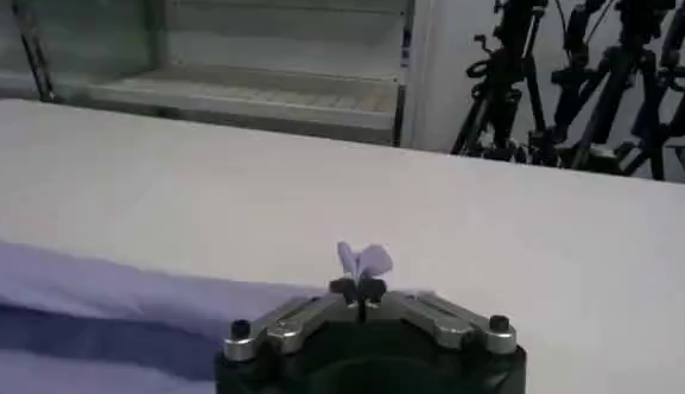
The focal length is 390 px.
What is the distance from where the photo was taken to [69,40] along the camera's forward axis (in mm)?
1091

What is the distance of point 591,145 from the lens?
974 mm

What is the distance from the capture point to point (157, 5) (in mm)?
1366

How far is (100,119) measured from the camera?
68.6cm

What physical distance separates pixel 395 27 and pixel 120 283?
1131mm

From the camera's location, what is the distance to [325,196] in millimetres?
450

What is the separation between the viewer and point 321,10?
1248 mm

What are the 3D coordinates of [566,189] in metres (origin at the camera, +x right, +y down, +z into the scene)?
(0.283, -0.010, 0.489)

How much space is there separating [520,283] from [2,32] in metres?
2.12

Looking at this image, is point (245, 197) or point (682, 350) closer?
point (682, 350)

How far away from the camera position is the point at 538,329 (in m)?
0.28

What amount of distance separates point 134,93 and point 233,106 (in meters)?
0.31

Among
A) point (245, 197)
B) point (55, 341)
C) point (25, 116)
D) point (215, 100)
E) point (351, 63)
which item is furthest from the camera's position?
point (351, 63)

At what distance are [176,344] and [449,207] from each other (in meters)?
0.30

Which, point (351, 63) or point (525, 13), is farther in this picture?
point (351, 63)

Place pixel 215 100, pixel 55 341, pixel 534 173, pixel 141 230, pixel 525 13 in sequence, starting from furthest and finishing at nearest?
pixel 215 100 → pixel 525 13 → pixel 534 173 → pixel 141 230 → pixel 55 341

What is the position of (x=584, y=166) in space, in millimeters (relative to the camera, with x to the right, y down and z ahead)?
(632, -79, 1012)

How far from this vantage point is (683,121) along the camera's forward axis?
3.399 feet

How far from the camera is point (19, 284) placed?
11.60 inches

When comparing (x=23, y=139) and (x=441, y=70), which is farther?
(x=441, y=70)

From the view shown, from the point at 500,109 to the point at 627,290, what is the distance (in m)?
0.66

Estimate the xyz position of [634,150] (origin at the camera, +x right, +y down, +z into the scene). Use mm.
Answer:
(814, -131, 1077)

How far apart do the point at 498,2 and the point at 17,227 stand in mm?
1052
